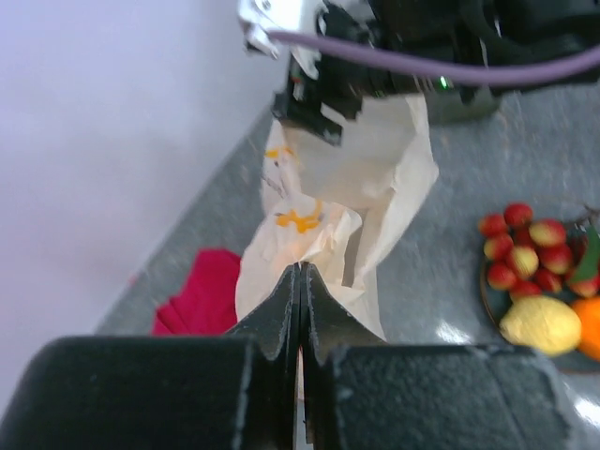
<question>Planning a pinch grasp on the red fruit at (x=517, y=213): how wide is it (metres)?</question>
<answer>Close to 0.043 m.</answer>
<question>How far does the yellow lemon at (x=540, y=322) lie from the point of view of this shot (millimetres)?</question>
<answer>Approximately 435 mm.</answer>
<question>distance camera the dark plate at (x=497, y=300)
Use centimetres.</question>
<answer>That's 52.0 cm.</answer>
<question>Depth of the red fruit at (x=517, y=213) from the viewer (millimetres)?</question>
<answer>The camera is 531 mm from the red fruit at (x=517, y=213).</answer>
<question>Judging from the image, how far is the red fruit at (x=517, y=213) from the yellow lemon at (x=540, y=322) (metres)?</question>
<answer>Roughly 0.168 m.</answer>
